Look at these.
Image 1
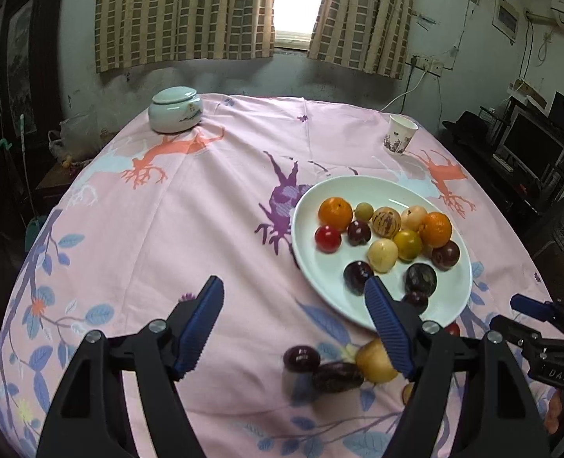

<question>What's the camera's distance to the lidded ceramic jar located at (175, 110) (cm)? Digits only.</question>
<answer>43.8</answer>
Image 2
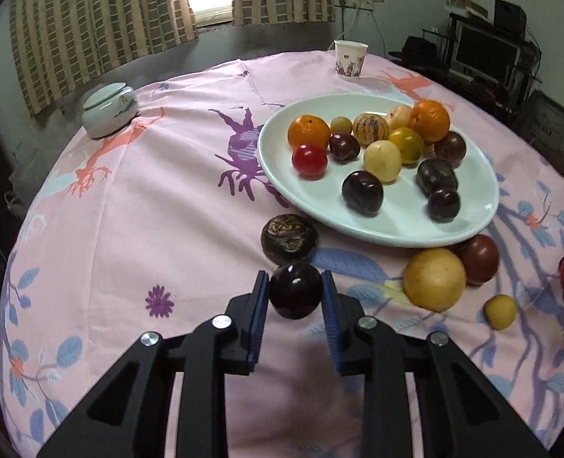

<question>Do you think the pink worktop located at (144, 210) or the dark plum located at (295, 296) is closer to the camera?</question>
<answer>dark plum</answer>
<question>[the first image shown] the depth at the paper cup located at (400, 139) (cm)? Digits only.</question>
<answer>46.0</answer>
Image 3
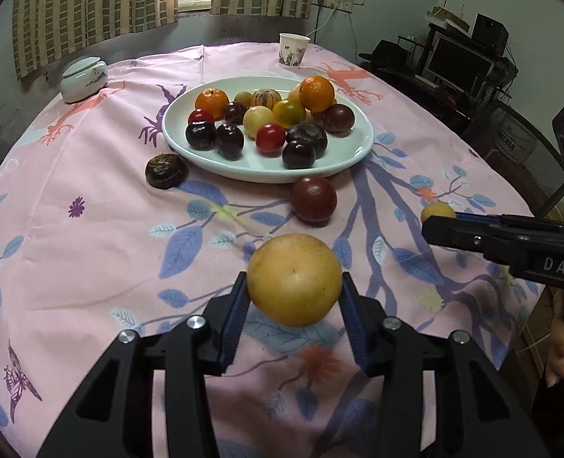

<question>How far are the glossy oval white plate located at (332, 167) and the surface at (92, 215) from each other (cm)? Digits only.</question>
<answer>23.4</answer>
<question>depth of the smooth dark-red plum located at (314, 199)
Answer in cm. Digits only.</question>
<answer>18.0</answer>
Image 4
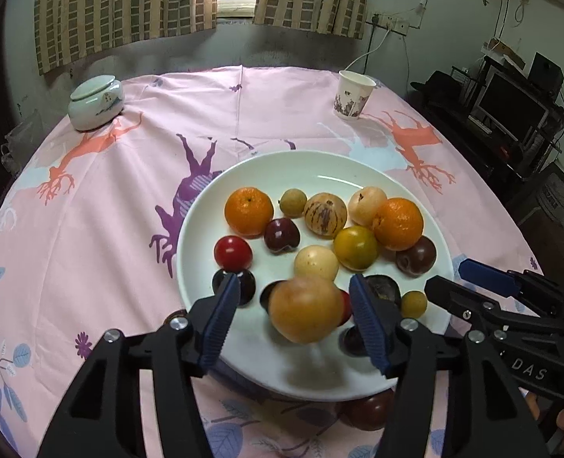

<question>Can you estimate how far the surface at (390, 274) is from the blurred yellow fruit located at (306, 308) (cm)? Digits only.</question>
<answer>12.9</answer>
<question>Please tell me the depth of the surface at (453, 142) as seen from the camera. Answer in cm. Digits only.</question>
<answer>81.7</answer>
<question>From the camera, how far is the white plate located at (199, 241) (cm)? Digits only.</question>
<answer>19.9</answer>
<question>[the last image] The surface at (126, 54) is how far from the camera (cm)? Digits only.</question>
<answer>68.0</answer>
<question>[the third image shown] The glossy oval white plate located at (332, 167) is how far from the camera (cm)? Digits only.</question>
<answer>19.8</answer>
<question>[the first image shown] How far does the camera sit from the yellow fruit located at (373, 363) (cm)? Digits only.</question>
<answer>18.0</answer>
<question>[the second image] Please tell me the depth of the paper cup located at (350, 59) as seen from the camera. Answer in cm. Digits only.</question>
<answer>38.1</answer>
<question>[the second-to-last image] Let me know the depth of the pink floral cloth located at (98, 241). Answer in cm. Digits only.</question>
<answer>16.6</answer>
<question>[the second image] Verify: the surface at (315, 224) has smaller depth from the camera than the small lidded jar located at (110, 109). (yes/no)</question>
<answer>yes</answer>
